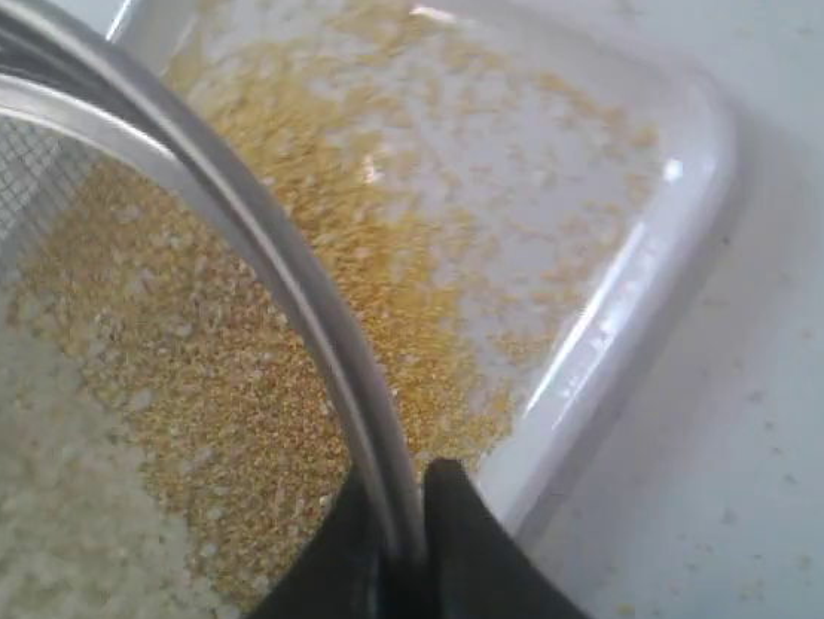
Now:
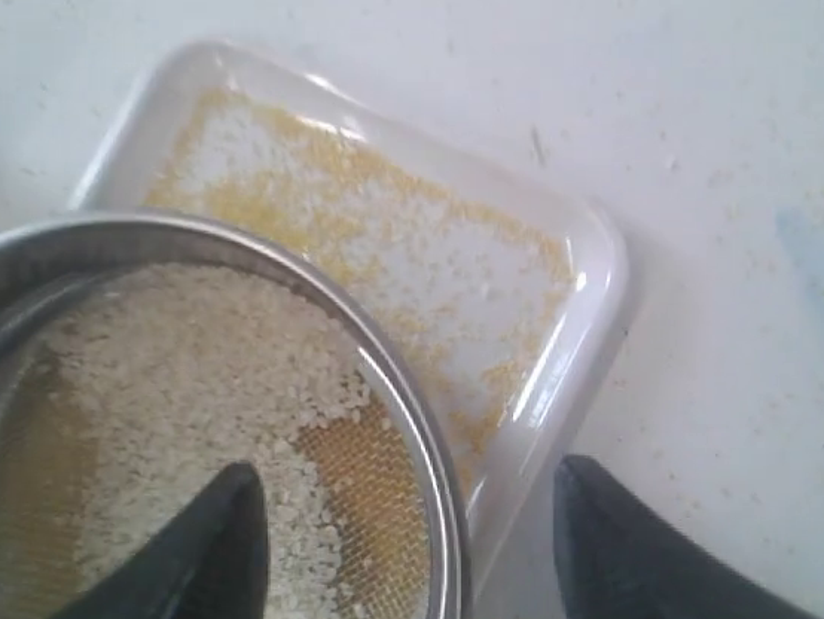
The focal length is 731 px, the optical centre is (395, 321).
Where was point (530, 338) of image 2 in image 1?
[601, 243]
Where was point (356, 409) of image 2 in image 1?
moved
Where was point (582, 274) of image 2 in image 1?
[676, 164]
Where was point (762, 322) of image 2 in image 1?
out of view
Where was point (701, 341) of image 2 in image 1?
out of view
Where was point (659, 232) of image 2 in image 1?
[783, 111]
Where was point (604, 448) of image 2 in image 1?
[685, 381]
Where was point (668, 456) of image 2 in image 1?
[768, 395]
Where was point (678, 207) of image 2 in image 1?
[812, 78]
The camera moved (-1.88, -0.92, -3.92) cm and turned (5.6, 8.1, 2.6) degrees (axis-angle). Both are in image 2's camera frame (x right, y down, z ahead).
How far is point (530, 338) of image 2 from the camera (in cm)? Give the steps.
Match in image 1: (601, 243)
Lens distortion: small
Corrected for the turn = (601, 243) rotated by (-5.6, -8.1, -2.6) degrees = (490, 309)
Disparity in x = 490 − 530 = -40 px
Pixels from centre = 490 − 395 = 95 px
Depth = (focal length × move right − pixels from centre × move ahead) ÷ disparity = (731 × (-1.88) − 95 × (-3.92)) ÷ (-40) = (-1374.28 − (-372.4)) ÷ (-40) = -1001.88 ÷ (-40) = 25.0 cm
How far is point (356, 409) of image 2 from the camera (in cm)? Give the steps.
Match in image 1: it moved, so can't triangulate
Depth by eye ≈ 24.3 cm
